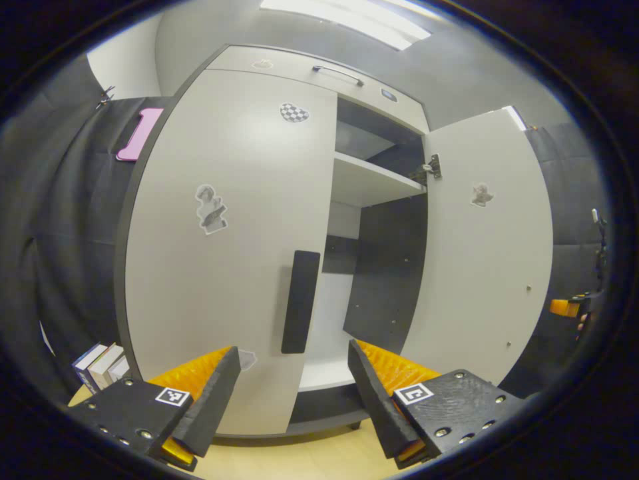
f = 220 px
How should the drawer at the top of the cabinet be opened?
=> Pull its dark handle outward.
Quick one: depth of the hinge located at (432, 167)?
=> 0.399 m
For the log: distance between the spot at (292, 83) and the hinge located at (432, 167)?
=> 0.344 m
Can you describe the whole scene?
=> A fisheye view shows a pale grey cabinet with stickers on its front, a drawer at the top and one door open onto empty-looking shelves. Dark fabric hangs on both sides, with a few books at the lower left and a pink object at the upper left. The black and orange jaws of a gripper reach in from the bottom.
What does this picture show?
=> A two-jawed gripper is in front of a pale cabinet with dark edges, whose right door stands open.
